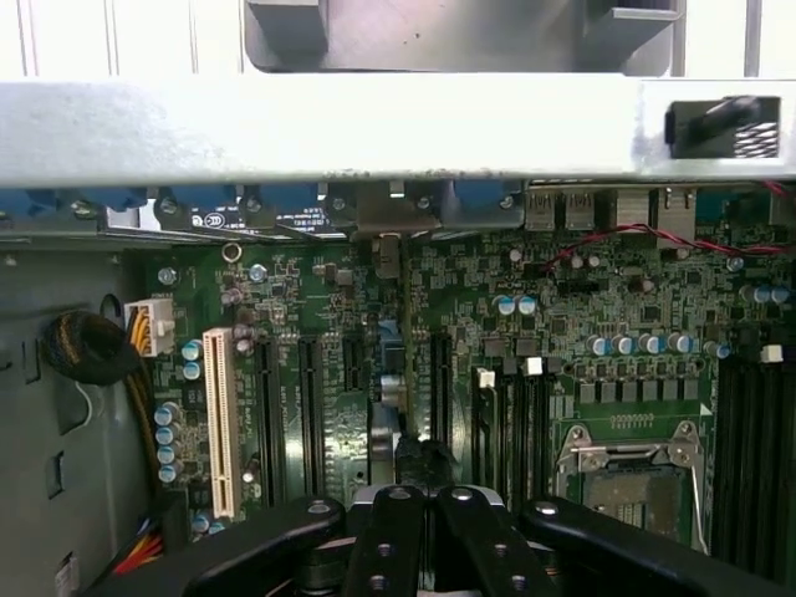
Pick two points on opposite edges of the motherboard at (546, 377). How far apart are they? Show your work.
Physical size: about 30.6 cm
Edge pixels: (155, 364), (785, 386)
Size in pixels = sqrt((785 - 155)^2 + (386 - 364)^2) = 630 px
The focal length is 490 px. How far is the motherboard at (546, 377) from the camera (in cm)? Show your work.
Depth = focal length * physical size / size in pixels = 490 * 30.6 / 630 = 23.8 cm
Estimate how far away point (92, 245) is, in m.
0.168
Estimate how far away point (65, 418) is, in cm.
17.7
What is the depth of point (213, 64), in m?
0.240
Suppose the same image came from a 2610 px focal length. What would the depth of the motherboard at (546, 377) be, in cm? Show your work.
Depth = focal length * physical size / size in pixels = 2610 * 30.6 / 630 = 126.8 cm
